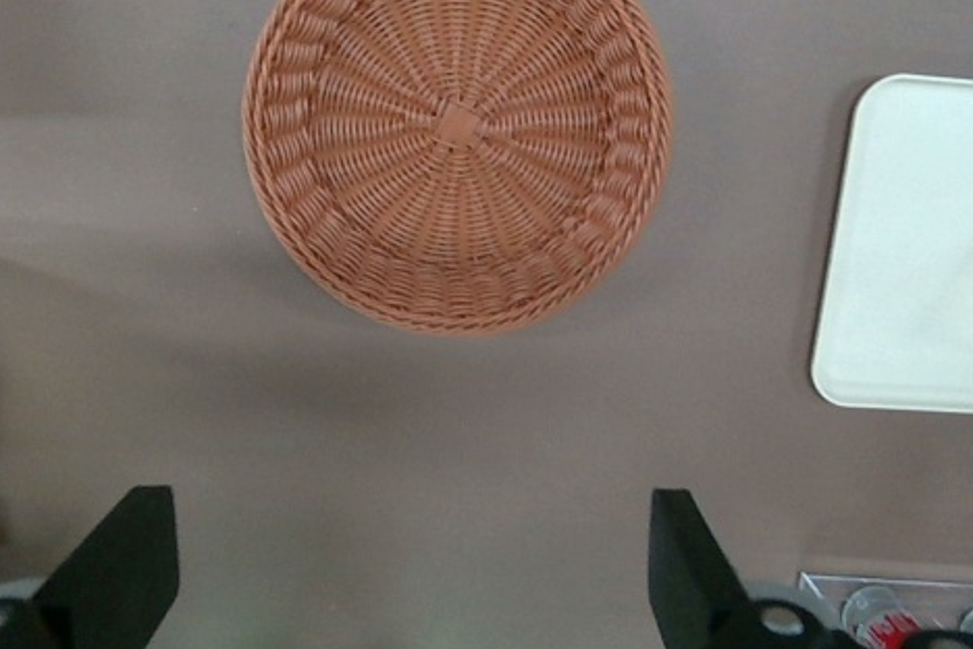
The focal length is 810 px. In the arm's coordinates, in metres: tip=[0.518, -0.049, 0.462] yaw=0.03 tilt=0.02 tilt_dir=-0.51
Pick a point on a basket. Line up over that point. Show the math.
Basket: at (458, 111)
Where the gripper would land: (447, 205)
Error right in the image: about 0.009 m
Error up in the image: about 0.070 m
Image right, in the arm's axes = (cos(yaw), sin(yaw)) = (cos(0.03), sin(0.03)) = (1.000, 0.030)
Image up, in the arm's axes = (-sin(yaw), cos(yaw)) = (-0.030, 1.000)
Move = error right * image right + error up * image up = 0.009 * (1.000, 0.030) + 0.070 * (-0.030, 1.000) = (0.007, 0.070) m
Target = tip + move = (0.518, -0.049) + (0.007, 0.070) = (0.525, 0.021) m
Distance to move = sqrt(0.007^2 + 0.070^2) = 0.070 m
Lined up to begin with (within 0.02 m)? 0.070 >= 0.02, so no
